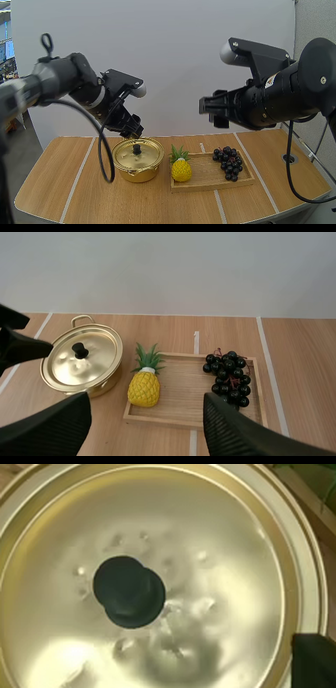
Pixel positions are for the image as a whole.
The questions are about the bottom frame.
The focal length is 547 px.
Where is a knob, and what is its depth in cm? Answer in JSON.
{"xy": [129, 590], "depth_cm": 21.8}
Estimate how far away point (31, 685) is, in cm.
23.9
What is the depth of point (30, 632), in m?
0.245
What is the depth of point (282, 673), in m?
0.230
